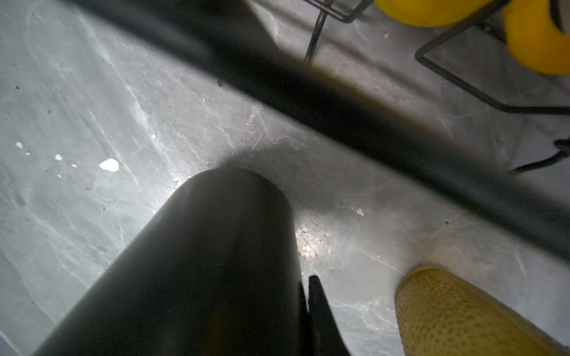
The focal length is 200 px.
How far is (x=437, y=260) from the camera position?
146 millimetres

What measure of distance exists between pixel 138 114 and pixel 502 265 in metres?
0.275

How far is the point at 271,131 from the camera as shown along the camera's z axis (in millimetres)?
132

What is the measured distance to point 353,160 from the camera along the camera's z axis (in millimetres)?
134

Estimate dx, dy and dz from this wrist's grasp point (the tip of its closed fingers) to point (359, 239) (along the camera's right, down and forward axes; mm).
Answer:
(45, -5, 50)

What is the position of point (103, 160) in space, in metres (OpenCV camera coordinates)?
(-0.135, -0.007, 0.138)

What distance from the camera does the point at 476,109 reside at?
0.415ft

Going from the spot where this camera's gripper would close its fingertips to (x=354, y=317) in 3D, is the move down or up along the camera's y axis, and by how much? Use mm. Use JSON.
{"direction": "down", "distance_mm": 57}

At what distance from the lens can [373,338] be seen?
15.9 centimetres

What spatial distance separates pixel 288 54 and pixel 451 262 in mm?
178

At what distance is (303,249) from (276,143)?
2.97 inches

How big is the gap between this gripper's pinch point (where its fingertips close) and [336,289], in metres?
0.073

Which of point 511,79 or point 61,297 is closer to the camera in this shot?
point 511,79

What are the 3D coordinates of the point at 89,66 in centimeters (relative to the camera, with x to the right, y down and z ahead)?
(-13.3, -6.3, 12.7)

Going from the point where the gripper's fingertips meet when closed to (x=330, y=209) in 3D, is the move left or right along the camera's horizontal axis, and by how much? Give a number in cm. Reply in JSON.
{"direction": "right", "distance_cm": 2.4}

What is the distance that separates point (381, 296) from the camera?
152mm

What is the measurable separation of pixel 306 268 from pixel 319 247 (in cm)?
1.9

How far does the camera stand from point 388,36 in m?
0.119

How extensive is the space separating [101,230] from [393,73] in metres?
0.226

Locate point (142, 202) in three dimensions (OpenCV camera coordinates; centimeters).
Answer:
(-11.1, 2.1, 14.2)

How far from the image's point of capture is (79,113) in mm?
132

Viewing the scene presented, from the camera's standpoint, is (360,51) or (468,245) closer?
(360,51)

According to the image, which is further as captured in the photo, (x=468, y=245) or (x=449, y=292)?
(x=468, y=245)

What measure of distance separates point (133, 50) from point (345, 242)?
7.21 inches

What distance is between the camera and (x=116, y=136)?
0.134 m
